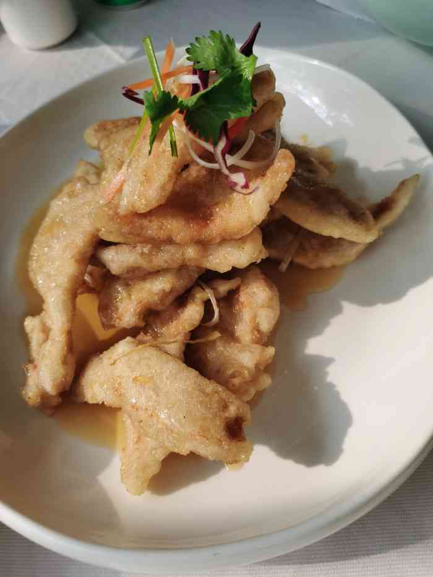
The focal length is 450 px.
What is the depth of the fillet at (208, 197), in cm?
22.1
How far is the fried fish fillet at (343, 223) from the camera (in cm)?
24.4
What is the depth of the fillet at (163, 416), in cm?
19.8
